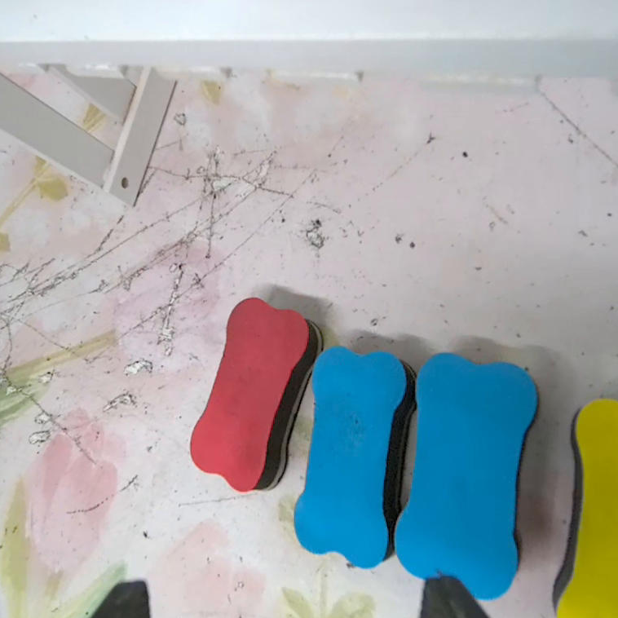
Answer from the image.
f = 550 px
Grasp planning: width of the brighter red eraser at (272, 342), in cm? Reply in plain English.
I'd put it at 4 centimetres.
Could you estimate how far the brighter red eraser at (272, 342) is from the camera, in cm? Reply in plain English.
It's 23 centimetres away.
